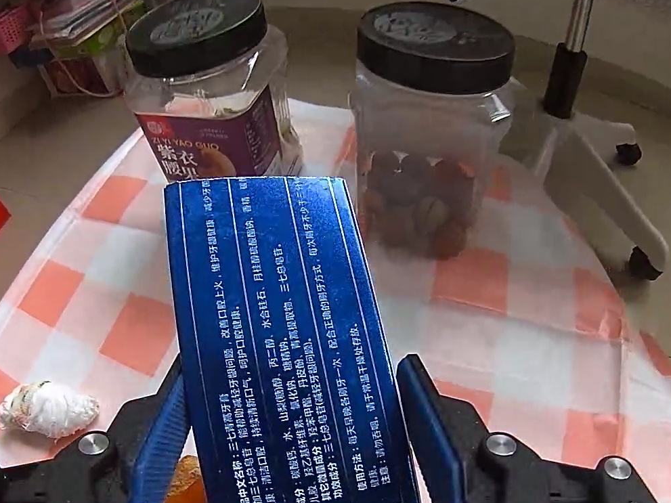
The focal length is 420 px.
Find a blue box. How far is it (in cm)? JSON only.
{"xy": [298, 428], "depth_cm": 9.8}
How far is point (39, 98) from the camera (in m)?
1.140
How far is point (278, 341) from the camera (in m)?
0.107
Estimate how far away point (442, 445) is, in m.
0.077
